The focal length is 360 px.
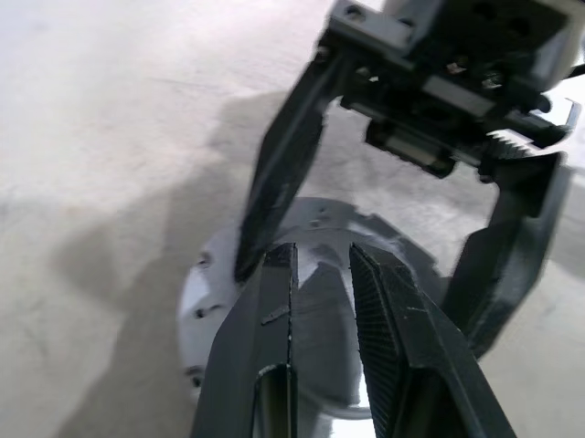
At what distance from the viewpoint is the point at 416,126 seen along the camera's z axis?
12.6cm

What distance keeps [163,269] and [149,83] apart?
0.126m

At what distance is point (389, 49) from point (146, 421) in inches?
5.32

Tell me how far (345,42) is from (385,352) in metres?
0.086

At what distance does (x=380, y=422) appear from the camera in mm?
69

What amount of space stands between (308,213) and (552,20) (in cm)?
8.7

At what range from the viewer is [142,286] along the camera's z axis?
14.1cm

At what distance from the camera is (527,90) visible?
0.092 metres

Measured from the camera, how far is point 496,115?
0.101 m

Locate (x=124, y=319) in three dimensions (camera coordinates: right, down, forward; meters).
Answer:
(-0.062, 0.037, 0.132)

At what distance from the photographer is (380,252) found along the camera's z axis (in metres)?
0.093

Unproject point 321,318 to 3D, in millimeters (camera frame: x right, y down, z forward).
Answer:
(8, 27, 99)

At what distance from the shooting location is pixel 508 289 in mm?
90

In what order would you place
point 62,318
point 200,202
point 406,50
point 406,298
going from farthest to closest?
point 200,202, point 62,318, point 406,50, point 406,298

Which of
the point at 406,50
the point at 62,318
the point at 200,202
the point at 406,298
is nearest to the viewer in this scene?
the point at 406,298

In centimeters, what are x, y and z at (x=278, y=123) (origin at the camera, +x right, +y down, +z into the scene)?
(-0.4, -2.9, 10.9)

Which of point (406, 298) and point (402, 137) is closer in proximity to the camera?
point (406, 298)

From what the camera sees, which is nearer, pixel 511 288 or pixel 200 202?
pixel 511 288

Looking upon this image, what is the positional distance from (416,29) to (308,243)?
2.77 inches

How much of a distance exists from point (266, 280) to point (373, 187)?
13.6cm

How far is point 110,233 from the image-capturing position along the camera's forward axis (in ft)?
0.497

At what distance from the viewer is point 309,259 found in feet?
0.376

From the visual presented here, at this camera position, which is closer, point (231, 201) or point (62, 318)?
point (62, 318)
